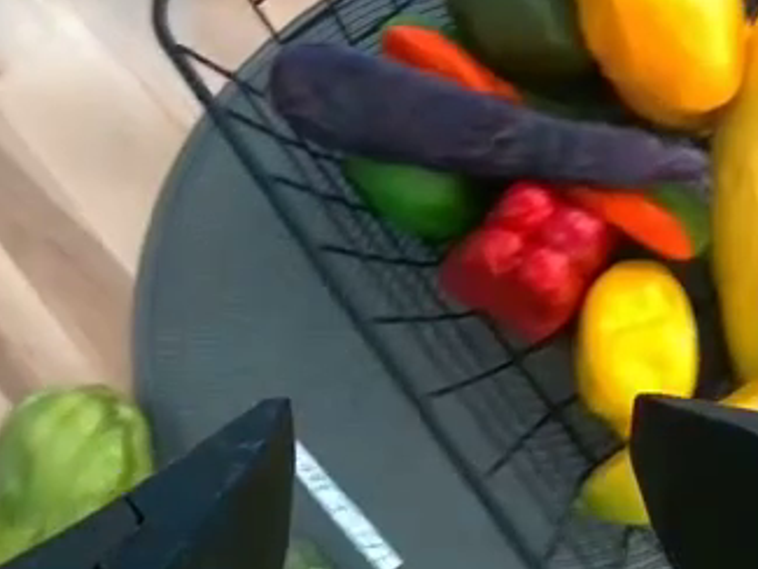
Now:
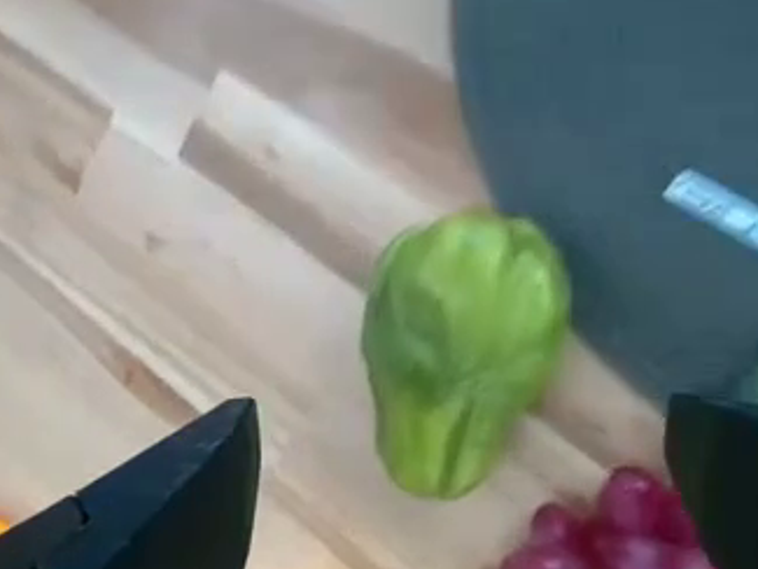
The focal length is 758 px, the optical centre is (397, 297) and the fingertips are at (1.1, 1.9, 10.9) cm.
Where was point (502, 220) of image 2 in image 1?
[108, 402]
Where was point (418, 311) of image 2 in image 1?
[17, 454]
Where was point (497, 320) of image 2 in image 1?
[72, 475]
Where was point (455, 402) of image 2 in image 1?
[26, 528]
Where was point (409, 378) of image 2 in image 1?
[0, 501]
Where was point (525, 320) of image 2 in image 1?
[93, 480]
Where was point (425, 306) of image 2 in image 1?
[22, 452]
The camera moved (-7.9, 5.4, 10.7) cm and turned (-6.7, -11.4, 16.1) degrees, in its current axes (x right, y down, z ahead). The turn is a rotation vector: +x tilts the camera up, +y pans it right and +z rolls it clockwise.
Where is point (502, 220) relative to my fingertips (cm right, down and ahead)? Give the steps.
Same point in image 1: (108, 402)
Lens distortion: small
Without the rotation = (108, 402) rotated by (6.7, 11.4, -16.1) degrees = (297, 361)
Disparity in x = 297 − 502 = -205 px
Pixels from centre = 297 − 397 = -100 px
Depth = (focal length × move right − pixels from centre × move ahead) ÷ disparity = (758 × (-7.9) − (-100) × 10.7) ÷ (-205) = (-5988.2 − (-1070)) ÷ (-205) = -4918.2 ÷ (-205) = 24.0 cm
Right of the camera = (x − centre x) × depth ÷ focal length = (502 − 397) × 24.0 ÷ 758 = 3.3 cm
Down from the camera = (y − centre y) × depth ÷ focal length = (220 − 297) × 24.0 ÷ 758 = -2.4 cm
From the fingertips = (right, down, depth) − fingertips = (3.3, -2.4, 24.0) − (1.1, 1.9, 10.9) = (2.2, -4.3, 13.1) cm
If I closed now, would that point be between the fingertips? no
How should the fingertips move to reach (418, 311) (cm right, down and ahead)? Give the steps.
Same point in image 1: (17, 454)
Lens distortion: small
Without the rotation = (17, 454) rotated by (6.7, 11.4, -16.1) degrees = (235, 427)
Disparity in x = 235 − 418 = -183 px
Pixels from centre = 235 − 397 = -162 px
Depth = (focal length × move right − pixels from centre × move ahead) ÷ disparity = (758 × (-7.9) − (-162) × 10.7) ÷ (-183) = (-5988.2 − (-1733.4)) ÷ (-183) = -4254.8 ÷ (-183) = 23.3 cm
Right of the camera = (x − centre x) × depth ÷ focal length = (418 − 397) × 23.3 ÷ 758 = 0.6 cm
Down from the camera = (y − centre y) × depth ÷ focal length = (311 − 297) × 23.3 ÷ 758 = 0.4 cm
From the fingertips = (right, down, depth) − fingertips = (0.6, 0.4, 23.3) − (1.1, 1.9, 10.9) = (-0.5, -1.5, 12.4) cm
If I closed now, would that point be between the fingertips? no
